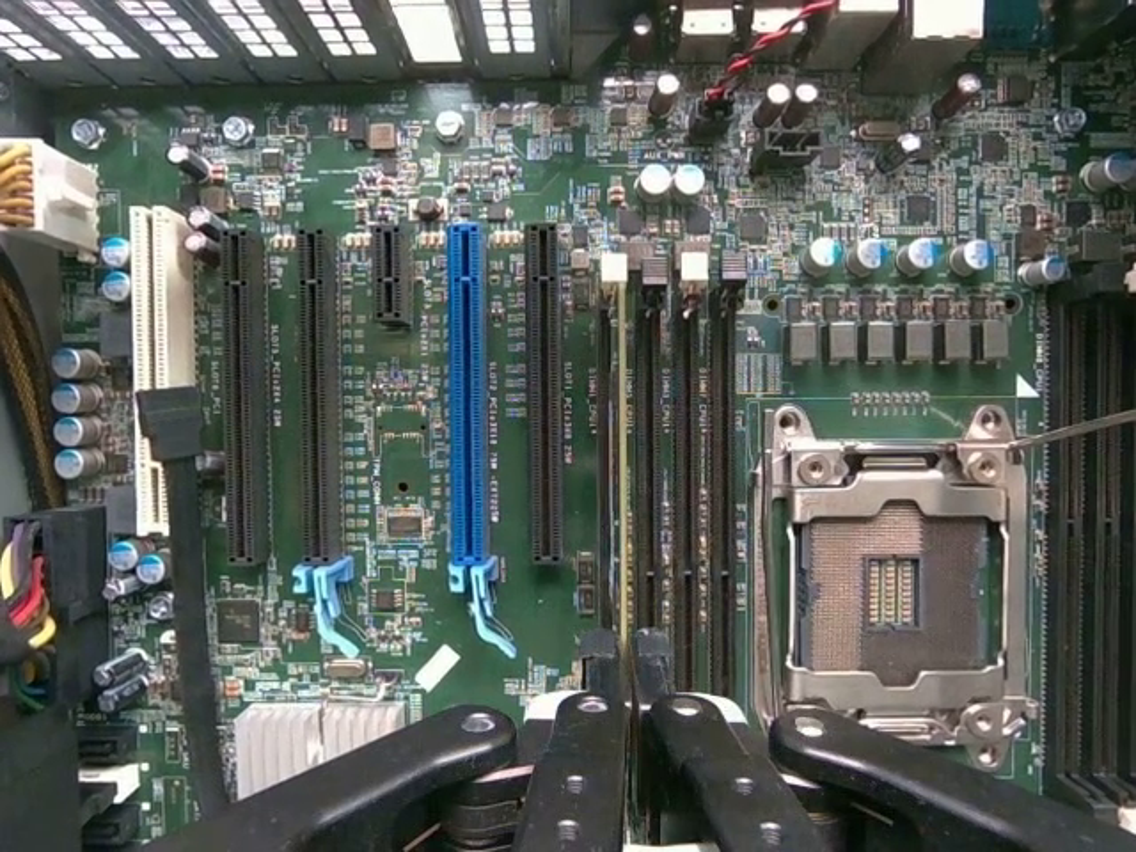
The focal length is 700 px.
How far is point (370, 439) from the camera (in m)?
0.195
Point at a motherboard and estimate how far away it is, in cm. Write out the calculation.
Location: (554, 362)
Opposite edges: (57, 467), (1050, 416)
Size in pixels = sqrt((1050 - 57)**2 + (467 - 416)**2) = 994 px
Physical size ~ 27.4 cm
Depth = focal length * physical size / size in pixels = 700 * 27.4 / 994 = 19.3 cm
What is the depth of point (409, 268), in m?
0.191
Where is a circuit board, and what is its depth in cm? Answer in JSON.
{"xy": [657, 382], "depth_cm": 19.2}
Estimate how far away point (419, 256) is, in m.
0.194
